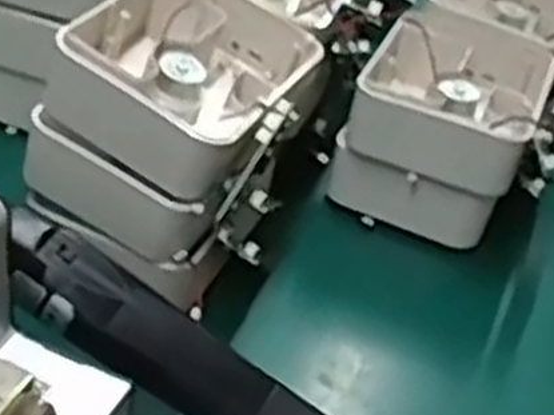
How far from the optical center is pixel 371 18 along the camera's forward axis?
60.2cm

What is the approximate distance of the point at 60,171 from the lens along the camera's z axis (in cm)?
50.6

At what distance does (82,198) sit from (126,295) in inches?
3.93

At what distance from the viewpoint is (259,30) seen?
57.0cm

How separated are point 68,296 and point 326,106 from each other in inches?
10.85

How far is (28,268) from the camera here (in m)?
0.417

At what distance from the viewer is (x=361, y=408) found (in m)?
0.520

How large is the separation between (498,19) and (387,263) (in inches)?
7.32

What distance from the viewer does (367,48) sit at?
2.005 feet

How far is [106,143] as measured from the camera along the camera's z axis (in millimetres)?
490

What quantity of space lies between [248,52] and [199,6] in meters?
0.044

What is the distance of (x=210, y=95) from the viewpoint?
56.7 cm

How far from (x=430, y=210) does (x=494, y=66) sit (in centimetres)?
12.4

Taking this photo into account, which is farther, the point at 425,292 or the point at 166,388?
the point at 425,292

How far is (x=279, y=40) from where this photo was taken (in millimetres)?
563

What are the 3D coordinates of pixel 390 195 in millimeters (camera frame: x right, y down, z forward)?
(65, -7, 611)

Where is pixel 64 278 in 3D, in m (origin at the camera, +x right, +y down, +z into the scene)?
(-0.087, 0.029, 0.418)

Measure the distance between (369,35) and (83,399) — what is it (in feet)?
1.009

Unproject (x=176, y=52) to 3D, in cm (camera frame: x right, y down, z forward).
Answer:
(-4.9, -7.5, 50.5)

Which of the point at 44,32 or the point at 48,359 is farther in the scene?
the point at 44,32
